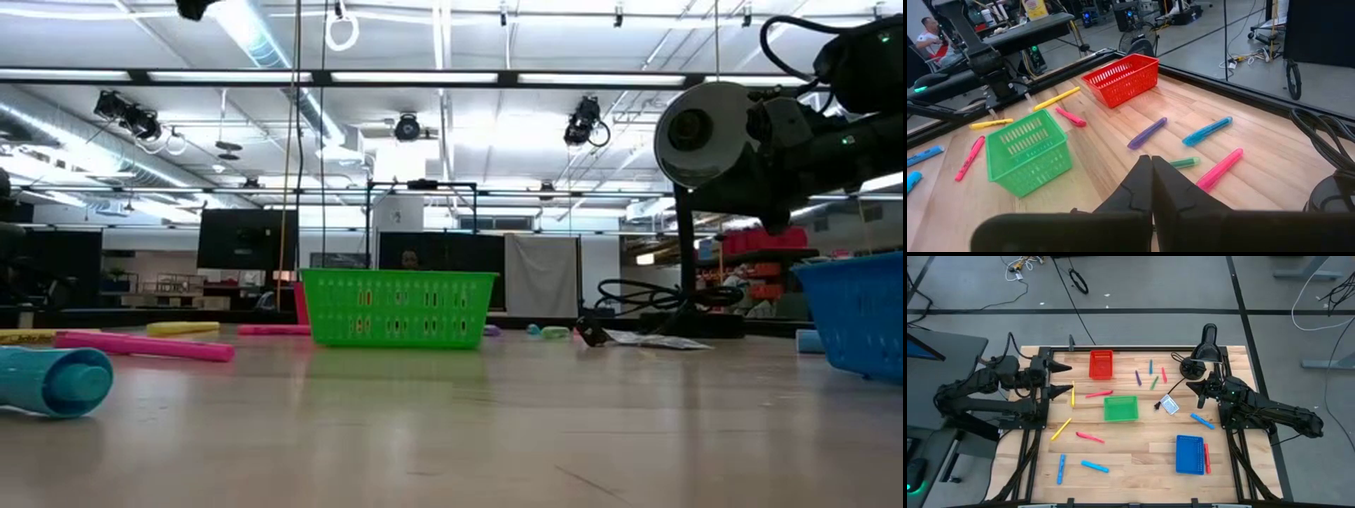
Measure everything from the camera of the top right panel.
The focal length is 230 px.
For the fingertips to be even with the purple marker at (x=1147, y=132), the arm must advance 24.8 centimeters.
